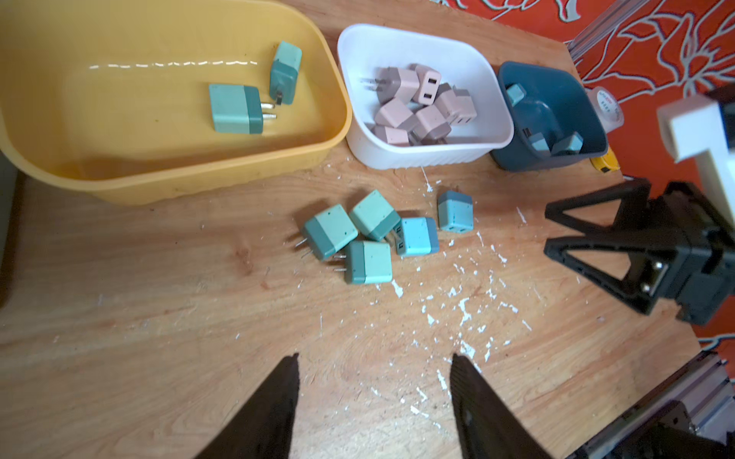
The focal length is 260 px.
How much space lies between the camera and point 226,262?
9.50 inches

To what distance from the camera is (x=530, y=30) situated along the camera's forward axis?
633mm

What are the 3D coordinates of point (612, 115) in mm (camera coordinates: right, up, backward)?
(523, 217, -558)

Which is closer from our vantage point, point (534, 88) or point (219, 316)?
point (219, 316)

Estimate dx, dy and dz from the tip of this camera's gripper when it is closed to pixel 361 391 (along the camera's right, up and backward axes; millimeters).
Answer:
(-9, -106, -159)

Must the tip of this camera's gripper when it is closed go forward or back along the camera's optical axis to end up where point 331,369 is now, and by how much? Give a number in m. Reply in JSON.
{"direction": "forward", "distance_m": 0.154}

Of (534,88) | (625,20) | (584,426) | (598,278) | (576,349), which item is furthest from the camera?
(625,20)

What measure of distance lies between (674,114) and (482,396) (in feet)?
0.745

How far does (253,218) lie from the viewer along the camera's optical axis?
0.859ft

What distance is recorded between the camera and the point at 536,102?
1.719 feet

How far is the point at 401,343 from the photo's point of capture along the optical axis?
0.282 meters

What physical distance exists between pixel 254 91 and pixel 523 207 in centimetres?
41.6

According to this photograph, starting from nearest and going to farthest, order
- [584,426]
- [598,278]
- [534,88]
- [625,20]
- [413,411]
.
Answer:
[598,278]
[413,411]
[584,426]
[534,88]
[625,20]

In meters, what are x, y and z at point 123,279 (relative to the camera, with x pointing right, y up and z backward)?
(-0.203, -0.044, -0.210)

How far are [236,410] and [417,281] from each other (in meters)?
0.210

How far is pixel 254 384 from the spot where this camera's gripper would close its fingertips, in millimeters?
183

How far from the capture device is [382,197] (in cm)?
29.7

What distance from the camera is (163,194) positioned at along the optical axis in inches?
8.54

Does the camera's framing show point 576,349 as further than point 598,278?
Yes

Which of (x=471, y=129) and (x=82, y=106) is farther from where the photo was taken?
(x=471, y=129)

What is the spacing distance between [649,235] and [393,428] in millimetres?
265

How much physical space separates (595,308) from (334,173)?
462mm

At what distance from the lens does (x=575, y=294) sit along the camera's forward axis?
16.18 inches

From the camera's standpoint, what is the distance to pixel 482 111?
0.406 m

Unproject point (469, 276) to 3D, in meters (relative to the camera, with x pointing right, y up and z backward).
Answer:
(0.131, -0.068, -0.343)

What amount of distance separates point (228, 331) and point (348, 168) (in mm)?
204

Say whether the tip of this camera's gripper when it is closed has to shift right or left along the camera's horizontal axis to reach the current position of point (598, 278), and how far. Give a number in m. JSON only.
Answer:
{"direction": "right", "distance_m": 0.188}
